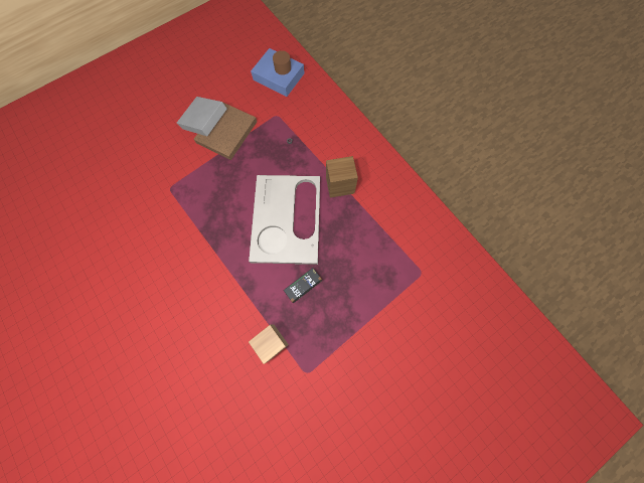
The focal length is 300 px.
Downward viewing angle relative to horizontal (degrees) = 74
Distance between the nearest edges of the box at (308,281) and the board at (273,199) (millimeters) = 10
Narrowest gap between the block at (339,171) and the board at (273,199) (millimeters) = 11
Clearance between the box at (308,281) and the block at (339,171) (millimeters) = 139
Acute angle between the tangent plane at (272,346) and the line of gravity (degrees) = 89
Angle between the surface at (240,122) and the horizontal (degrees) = 0
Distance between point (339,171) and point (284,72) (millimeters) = 266
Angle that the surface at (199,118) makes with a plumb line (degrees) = 72
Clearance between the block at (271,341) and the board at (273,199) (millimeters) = 104
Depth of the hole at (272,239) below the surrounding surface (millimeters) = 8
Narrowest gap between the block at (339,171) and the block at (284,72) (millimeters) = 204
